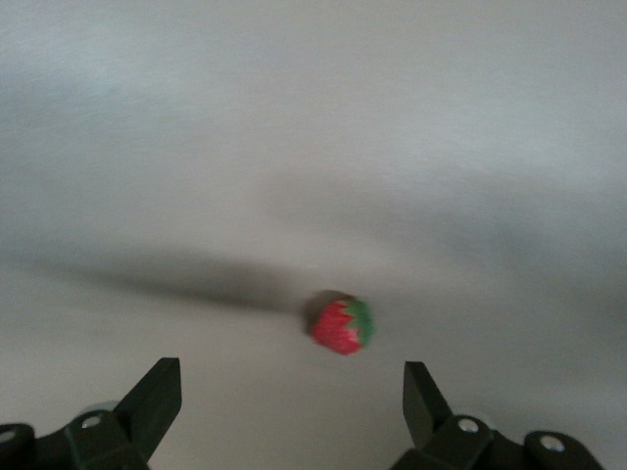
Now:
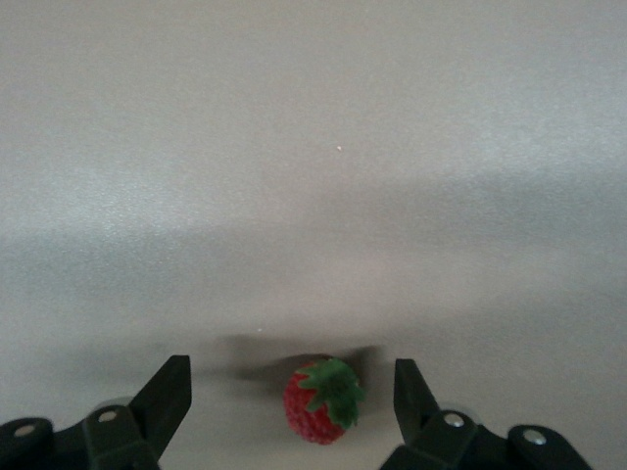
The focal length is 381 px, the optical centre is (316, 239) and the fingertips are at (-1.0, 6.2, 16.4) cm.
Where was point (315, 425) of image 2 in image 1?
[346, 339]
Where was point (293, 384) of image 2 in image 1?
[334, 309]
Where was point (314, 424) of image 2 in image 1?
[346, 338]
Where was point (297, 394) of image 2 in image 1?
[337, 317]
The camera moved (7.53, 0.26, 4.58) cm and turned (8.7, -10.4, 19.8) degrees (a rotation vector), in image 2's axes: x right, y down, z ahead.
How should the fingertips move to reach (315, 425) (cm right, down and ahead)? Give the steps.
Match in image 1: (346, 339)
Lens distortion: small
With the camera's turn undone = (346, 339) rotated by (-8.7, 10.4, -19.8) degrees = (466, 378)
Parallax in x = 466 − 315 = 151 px
Pixels from centre = 466 − 316 = 150 px
Depth = (focal length × move right − pixels from centre × move ahead) ÷ parallax = (381 × 7.53 − 150 × 4.58) ÷ 151 = (2868.93 − 687) ÷ 151 = 2181.93 ÷ 151 = 14.4 cm
Right of the camera = (x − centre x) × depth ÷ focal length = (315 − 316) × 14.4 ÷ 381 = 0.0 cm
Down from the camera = (y − centre y) × depth ÷ focal length = (425 − 239) × 14.4 ÷ 381 = 7.0 cm
From the fingertips = (right, down, depth) − fingertips = (0.0, 7.0, 14.4) − (-1.0, 6.2, 16.4) = (1.0, 0.8, -2.0) cm
Between the fingers? yes
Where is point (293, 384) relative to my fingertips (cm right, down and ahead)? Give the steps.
Match in image 1: (334, 309)
Lens distortion: small
With the camera's turn undone = (334, 309) rotated by (-8.7, 10.4, -19.8) degrees = (441, 350)
Parallax in x = 441 − 293 = 148 px
Pixels from centre = 441 − 316 = 125 px
Depth = (focal length × move right − pixels from centre × move ahead) ÷ parallax = (381 × 7.53 − 125 × 4.58) ÷ 148 = (2868.93 − 572.5) ÷ 148 = 2296.43 ÷ 148 = 15.5 cm
Right of the camera = (x − centre x) × depth ÷ focal length = (293 − 316) × 15.5 ÷ 381 = -0.9 cm
Down from the camera = (y − centre y) × depth ÷ focal length = (384 − 239) × 15.5 ÷ 381 = 5.9 cm
From the fingertips = (right, down, depth) − fingertips = (-0.9, 5.9, 15.5) − (-1.0, 6.2, 16.4) = (0.1, -0.3, -0.9) cm
Between the fingers? yes
